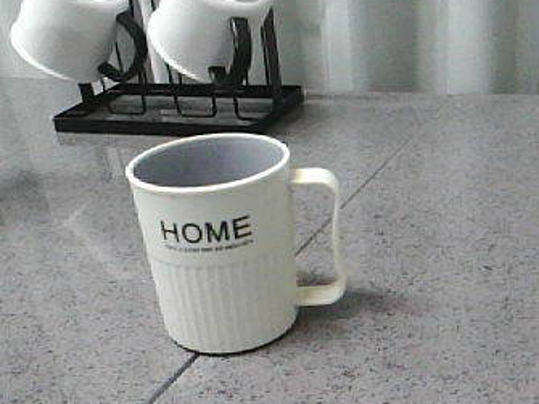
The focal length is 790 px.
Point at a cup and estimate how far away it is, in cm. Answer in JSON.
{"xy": [214, 203], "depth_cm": 37.2}
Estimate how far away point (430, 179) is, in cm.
60.7
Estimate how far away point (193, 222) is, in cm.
37.7
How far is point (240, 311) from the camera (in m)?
0.406
